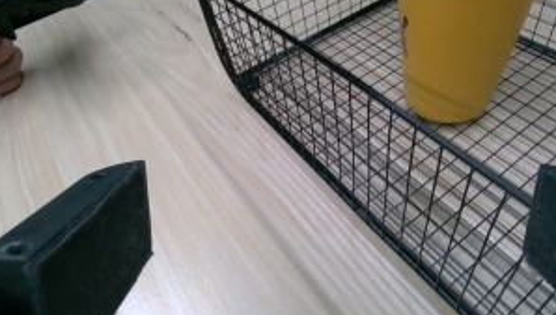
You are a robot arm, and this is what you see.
Has the spot at column 194, row 204 got more than 20 cm of space between it and the camera? Reply YES or NO.
YES
Estimate the distance between the camera and the spot at column 194, row 73. Measure in cm.
37.6 cm
Q: distance between the cup at pixel column 469, row 25 and the spot at column 36, row 153? Measure in cm.
33.5 cm
Depth estimate for the cup at pixel column 469, row 25, please. Measure in cm.
20.2 cm
